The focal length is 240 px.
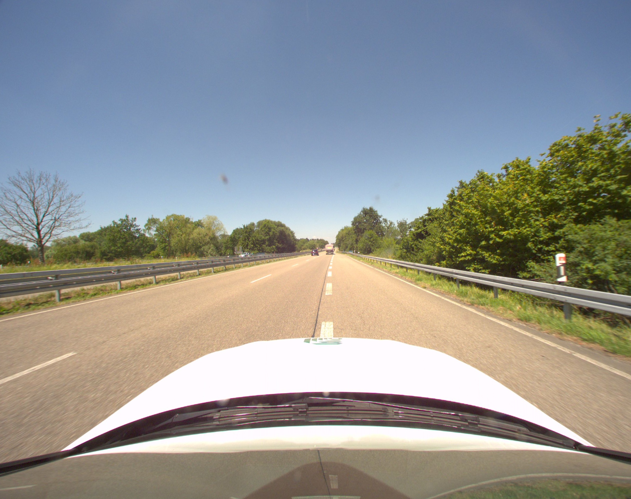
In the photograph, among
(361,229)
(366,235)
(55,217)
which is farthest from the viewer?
(361,229)

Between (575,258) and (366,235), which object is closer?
(575,258)

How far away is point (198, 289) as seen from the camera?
383 inches

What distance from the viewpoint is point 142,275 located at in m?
11.1

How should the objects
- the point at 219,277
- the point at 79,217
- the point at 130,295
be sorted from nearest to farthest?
the point at 130,295 < the point at 219,277 < the point at 79,217

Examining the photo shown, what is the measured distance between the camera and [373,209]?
5852 centimetres

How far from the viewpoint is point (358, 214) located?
59.4 metres

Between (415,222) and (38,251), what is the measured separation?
35.3 metres

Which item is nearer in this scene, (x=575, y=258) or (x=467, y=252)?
(x=575, y=258)

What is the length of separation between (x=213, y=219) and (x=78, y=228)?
33.3m

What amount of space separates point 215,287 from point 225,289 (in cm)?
95

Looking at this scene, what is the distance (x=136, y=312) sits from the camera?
605 centimetres

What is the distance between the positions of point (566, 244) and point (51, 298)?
55.0 feet

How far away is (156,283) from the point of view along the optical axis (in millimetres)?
11888

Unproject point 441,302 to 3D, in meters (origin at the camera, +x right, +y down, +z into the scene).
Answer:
(3.39, 1.50, 6.57)

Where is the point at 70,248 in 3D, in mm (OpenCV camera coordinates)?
(-76718, 128, 72561)

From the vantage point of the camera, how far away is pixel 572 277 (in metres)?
5.91

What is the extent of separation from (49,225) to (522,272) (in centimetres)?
3621

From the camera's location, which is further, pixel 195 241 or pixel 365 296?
pixel 195 241

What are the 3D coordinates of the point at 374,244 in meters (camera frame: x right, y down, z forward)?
(11.55, -0.65, 49.62)

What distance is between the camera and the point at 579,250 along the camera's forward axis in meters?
6.22

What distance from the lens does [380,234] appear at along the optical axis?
58563 millimetres

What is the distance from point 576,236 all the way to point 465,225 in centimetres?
460
